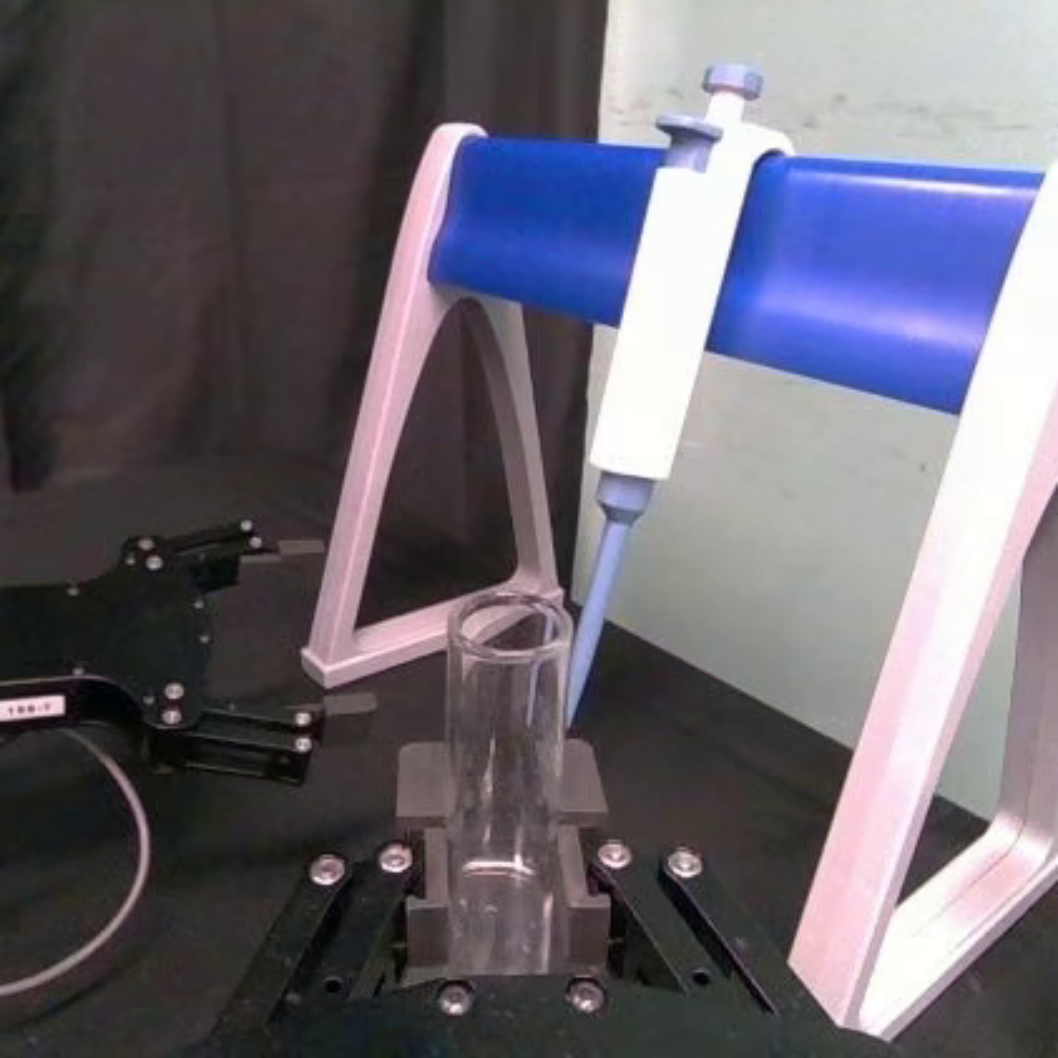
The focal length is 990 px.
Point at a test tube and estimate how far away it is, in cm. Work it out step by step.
Pixel: (508, 637)
Edges: (451, 782), (559, 782)
Size in pixels = 559 - 451 = 108 px
Real size ≈ 1.5 cm
Depth = focal length · real size / size in pixels = 990 · 1.5 / 108 = 13.8 cm
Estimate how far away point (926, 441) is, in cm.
71.9
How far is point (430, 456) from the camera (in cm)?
93.7
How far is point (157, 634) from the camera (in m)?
0.337
